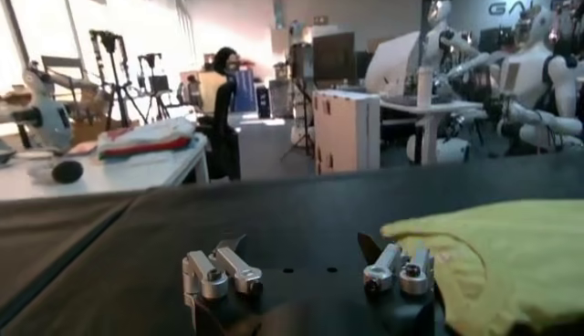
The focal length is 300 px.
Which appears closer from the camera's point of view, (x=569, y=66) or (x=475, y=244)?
(x=475, y=244)

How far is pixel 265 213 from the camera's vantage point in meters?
0.519

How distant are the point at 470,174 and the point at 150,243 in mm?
619

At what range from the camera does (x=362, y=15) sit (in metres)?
7.501

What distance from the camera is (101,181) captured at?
2.442ft

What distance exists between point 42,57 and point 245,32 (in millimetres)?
4323

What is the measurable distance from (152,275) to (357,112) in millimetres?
1066

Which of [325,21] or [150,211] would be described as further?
[325,21]

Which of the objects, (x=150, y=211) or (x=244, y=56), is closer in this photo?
(x=150, y=211)

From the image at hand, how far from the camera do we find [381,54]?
288.3cm

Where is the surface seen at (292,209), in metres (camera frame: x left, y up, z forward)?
(0.000, -0.070, 0.524)

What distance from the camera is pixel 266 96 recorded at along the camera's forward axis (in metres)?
6.765

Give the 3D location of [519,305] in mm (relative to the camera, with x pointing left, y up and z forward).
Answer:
(-215, -129, 281)

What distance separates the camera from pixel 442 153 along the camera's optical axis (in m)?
2.831

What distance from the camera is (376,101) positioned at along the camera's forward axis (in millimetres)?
1276

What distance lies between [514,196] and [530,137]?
1758 millimetres

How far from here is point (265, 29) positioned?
730.3 cm

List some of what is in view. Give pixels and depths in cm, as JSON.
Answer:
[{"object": "shirt", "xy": [497, 251], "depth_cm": 36.7}]
